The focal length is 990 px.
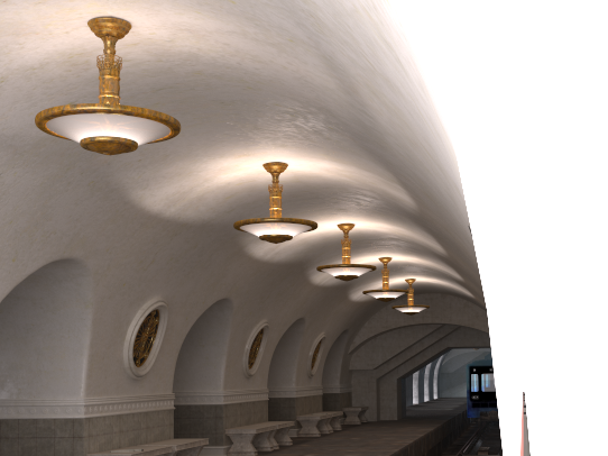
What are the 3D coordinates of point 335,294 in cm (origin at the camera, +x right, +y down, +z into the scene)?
(78, 163, 2428)

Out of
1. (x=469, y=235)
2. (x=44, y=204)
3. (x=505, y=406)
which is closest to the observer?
(x=505, y=406)

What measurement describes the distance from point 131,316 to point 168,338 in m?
1.73

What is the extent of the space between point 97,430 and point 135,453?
2.24 feet

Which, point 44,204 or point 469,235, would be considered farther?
point 44,204

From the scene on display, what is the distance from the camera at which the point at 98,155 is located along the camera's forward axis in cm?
1021

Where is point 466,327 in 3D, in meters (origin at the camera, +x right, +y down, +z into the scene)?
(5.39, 3.30, 32.71)

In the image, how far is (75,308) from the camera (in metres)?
12.8

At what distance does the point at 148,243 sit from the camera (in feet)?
43.1

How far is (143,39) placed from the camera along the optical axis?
781 cm

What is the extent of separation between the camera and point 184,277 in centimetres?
1513

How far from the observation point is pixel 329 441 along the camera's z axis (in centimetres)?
2218

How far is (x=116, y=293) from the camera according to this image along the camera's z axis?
1325 centimetres

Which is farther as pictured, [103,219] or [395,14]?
[103,219]

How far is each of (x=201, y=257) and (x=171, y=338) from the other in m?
1.56

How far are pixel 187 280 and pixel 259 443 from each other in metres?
5.81

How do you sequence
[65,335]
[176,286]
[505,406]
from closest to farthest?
1. [505,406]
2. [65,335]
3. [176,286]

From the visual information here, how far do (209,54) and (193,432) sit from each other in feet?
39.4

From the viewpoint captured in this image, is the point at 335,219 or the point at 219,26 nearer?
the point at 219,26

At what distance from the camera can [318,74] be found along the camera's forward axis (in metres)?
7.35

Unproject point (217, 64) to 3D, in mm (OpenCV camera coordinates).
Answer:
(-694, -1312, 8266)

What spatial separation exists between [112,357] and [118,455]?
1.50 m

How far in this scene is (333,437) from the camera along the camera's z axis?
23.8 meters
